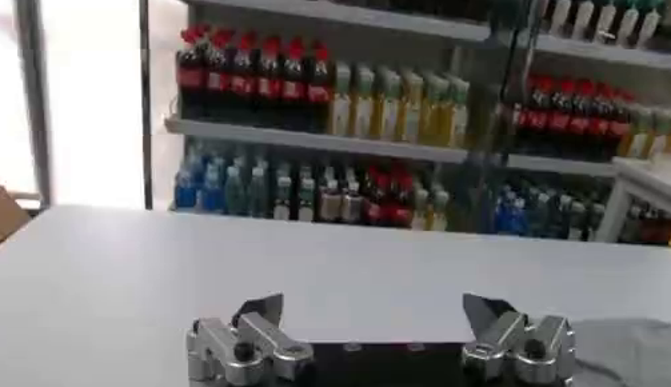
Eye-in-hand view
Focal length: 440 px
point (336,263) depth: 0.473m
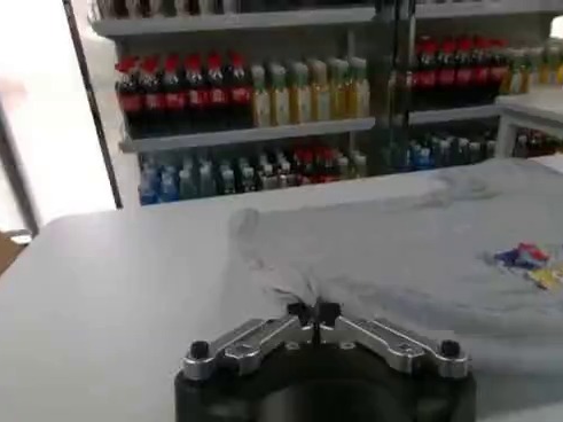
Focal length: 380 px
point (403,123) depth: 1.255m
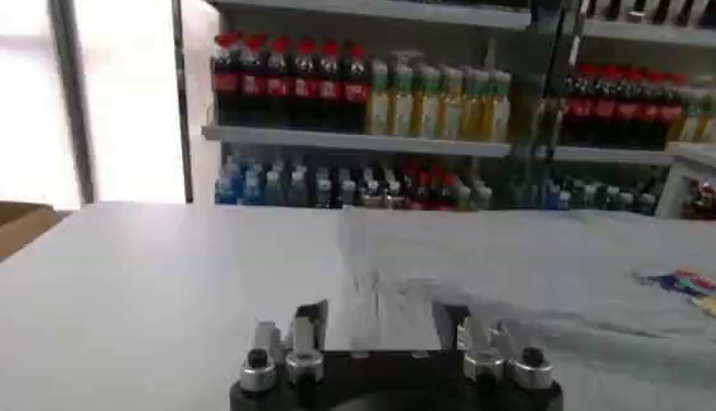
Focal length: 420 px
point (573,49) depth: 1.009m
